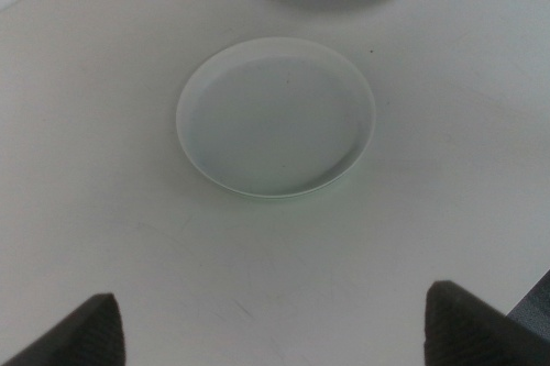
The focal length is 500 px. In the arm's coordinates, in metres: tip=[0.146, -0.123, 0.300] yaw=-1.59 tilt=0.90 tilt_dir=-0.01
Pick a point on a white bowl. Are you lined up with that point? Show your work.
White bowl: pixel (275, 115)
Where the gripper would land if lowered straight down: below the image
Offset right in the image ≈ 0.007 m
Offset up in the image ≈ 0.290 m
Image right, in the arm's axes = (cos(yaw), sin(yaw)) = (cos(-1.59), sin(-1.59)) = (-0.019, -1.000)
Image up, in the arm's axes = (-sin(yaw), cos(yaw)) = (1.000, -0.019)
Move = offset right · image right + offset up · image up = 0.007 · (-0.019, -1.000) + 0.290 · (1.000, -0.019) = (0.290, -0.013) m
Goal = tip + move = (0.146, -0.123) + (0.290, -0.013) = (0.436, -0.136) m
Length of the move = √(0.290² + (-0.013)²) = 0.290 m
Lined up (within 0.02 m)? 0.290 ≥ 0.02, so no
